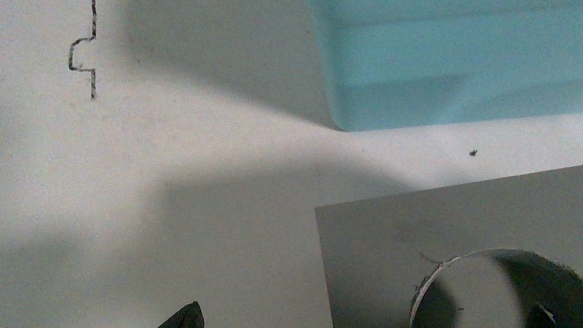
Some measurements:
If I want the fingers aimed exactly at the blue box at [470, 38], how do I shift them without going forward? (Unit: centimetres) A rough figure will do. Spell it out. right by four centimetres / up by six centimetres
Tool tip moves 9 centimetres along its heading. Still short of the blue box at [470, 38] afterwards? nope
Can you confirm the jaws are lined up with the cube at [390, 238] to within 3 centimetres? yep
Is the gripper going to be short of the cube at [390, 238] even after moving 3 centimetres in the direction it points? nope
